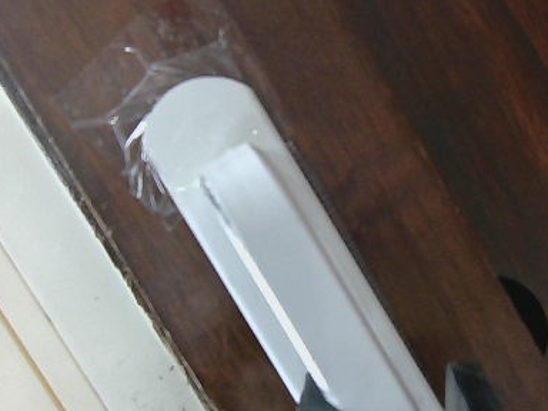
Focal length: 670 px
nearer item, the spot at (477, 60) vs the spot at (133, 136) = the spot at (133, 136)
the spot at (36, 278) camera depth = 226mm
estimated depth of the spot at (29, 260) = 226mm
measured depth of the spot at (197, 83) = 155mm
